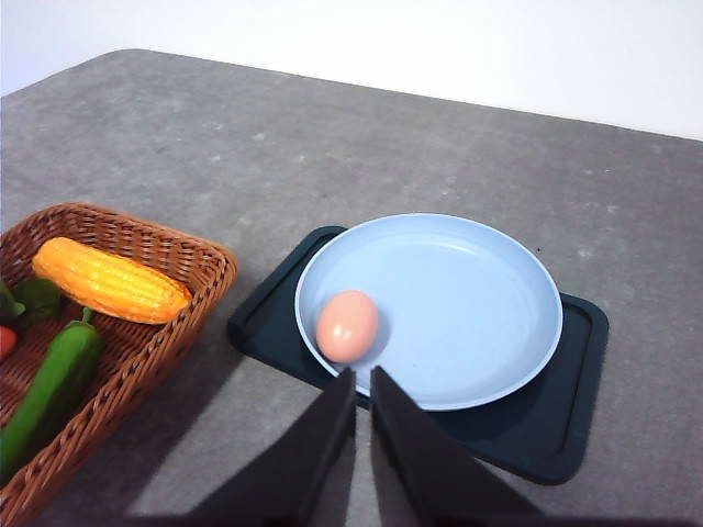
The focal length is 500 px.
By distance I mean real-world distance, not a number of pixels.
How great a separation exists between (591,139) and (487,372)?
16.02 inches

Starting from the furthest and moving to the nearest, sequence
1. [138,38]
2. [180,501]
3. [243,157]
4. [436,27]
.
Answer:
1. [138,38]
2. [436,27]
3. [243,157]
4. [180,501]

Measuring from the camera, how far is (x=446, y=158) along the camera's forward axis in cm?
59.5

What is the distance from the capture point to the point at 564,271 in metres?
0.44

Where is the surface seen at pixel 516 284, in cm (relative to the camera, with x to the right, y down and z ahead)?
(12.7, 1.9, 40.5)

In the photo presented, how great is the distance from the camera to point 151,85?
0.78m

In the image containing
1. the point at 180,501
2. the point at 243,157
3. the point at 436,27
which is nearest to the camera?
the point at 180,501

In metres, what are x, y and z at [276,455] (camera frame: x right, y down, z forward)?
(-0.014, 0.031, 0.081)

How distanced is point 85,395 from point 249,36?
64.7 cm

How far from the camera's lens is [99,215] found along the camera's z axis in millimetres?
412

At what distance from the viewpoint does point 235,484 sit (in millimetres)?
73

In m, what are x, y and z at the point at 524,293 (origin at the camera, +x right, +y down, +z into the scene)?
(0.131, 0.025, 0.397)

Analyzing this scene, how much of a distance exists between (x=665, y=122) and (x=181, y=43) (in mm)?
758

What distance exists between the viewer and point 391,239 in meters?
0.45

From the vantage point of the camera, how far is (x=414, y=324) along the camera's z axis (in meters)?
0.39

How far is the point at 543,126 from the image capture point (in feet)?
2.14

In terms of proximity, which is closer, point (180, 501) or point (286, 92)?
point (180, 501)

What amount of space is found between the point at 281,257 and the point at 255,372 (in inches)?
5.12

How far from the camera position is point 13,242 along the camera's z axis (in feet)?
1.29

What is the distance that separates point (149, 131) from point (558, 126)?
53.7cm

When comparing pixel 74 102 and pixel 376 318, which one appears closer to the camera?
pixel 376 318

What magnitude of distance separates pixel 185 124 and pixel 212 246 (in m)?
0.36

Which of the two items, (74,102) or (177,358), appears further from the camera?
(74,102)
